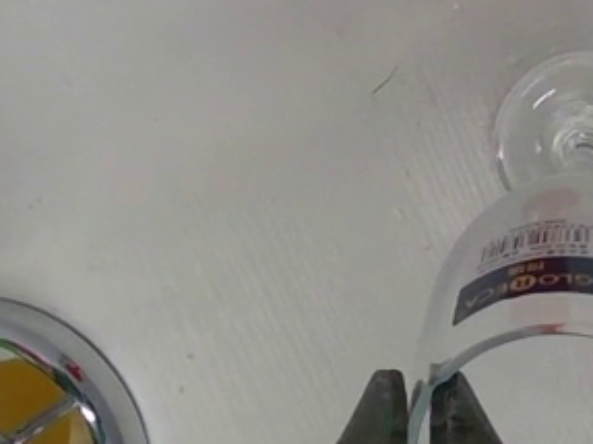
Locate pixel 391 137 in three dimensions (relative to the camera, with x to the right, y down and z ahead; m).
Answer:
(0.038, -0.033, 0.346)

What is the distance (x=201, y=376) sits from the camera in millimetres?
394

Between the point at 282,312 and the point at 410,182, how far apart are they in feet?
0.258

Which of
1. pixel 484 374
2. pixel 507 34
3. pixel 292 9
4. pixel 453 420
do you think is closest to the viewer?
pixel 453 420

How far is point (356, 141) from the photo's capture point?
35.1cm

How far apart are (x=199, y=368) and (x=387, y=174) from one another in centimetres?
12.1

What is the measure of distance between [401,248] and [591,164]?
81 mm

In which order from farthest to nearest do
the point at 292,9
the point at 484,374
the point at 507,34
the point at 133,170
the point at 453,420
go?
the point at 133,170
the point at 292,9
the point at 507,34
the point at 484,374
the point at 453,420

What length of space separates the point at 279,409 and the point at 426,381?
10.13 inches

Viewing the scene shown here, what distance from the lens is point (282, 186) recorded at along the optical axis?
0.365m

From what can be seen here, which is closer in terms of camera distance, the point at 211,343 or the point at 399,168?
the point at 399,168

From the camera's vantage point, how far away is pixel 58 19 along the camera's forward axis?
0.385 metres

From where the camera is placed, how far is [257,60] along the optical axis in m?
0.359

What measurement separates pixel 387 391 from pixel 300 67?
0.241 m

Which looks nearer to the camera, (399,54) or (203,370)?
(399,54)

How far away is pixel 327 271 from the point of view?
1.198 feet

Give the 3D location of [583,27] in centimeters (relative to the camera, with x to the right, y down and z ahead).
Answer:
(10.4, -7.0, 31.5)

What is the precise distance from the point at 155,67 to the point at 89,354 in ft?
0.423

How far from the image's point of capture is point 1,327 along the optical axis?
40.7cm

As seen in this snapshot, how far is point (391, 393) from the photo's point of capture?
0.129 meters

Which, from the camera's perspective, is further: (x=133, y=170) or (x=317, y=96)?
(x=133, y=170)

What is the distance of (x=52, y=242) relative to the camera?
1.331ft

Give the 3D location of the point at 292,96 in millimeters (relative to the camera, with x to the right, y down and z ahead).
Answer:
(0, -49, 357)
